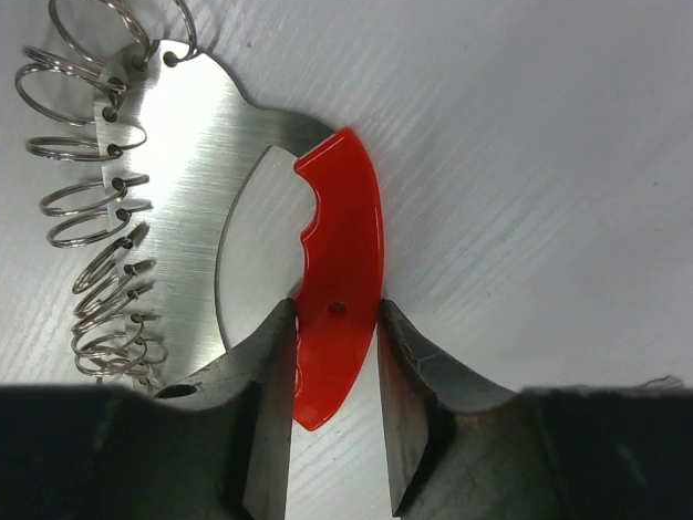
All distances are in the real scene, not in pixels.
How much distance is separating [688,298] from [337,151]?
5.15 inches

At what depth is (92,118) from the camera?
0.119 m

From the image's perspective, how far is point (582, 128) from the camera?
0.397 feet

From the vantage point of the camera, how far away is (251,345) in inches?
3.90

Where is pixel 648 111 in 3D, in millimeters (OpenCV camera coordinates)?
(84, -41, 119)

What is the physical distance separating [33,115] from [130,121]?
0.027m

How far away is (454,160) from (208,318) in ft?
0.320

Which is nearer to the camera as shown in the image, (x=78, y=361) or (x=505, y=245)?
(x=505, y=245)

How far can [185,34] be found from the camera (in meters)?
0.110

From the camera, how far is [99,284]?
0.146 metres

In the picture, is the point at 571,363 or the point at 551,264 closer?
the point at 551,264

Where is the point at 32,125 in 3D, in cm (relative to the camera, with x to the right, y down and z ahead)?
(-8.9, -3.8, 12.0)

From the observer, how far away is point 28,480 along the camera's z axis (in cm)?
2.9

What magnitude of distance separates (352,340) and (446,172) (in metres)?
0.065

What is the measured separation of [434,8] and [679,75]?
0.069m

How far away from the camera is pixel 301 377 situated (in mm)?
87

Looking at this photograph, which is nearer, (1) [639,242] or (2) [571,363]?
(1) [639,242]

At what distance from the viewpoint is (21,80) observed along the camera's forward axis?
115 millimetres

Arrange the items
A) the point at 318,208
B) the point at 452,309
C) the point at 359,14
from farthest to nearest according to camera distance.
the point at 452,309, the point at 318,208, the point at 359,14

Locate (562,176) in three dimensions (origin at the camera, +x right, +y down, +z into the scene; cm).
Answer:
(6.4, -2.5, 12.8)

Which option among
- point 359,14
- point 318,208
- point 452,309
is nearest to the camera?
point 359,14

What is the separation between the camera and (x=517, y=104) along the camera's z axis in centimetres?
11.8

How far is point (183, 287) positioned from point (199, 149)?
0.158ft
